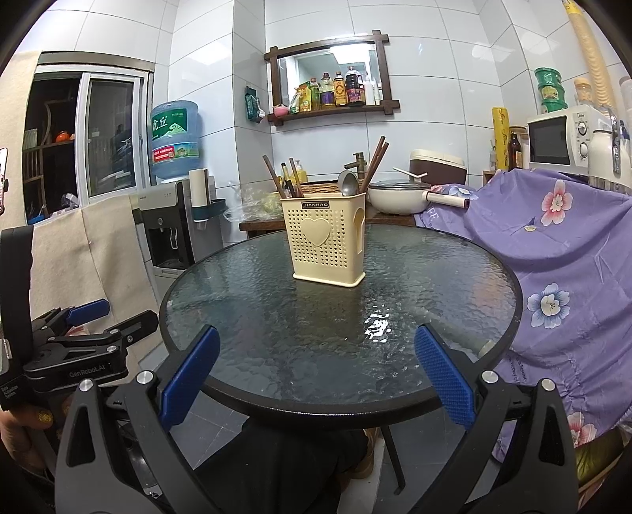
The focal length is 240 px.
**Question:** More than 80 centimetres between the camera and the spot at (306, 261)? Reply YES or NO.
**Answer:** NO

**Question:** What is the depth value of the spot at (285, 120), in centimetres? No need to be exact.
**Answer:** 131 centimetres

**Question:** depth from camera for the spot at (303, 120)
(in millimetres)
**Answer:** 1316 millimetres

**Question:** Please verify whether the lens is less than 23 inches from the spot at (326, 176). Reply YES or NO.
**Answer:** NO

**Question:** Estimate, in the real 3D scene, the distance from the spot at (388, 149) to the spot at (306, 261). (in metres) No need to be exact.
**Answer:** 1.10 metres

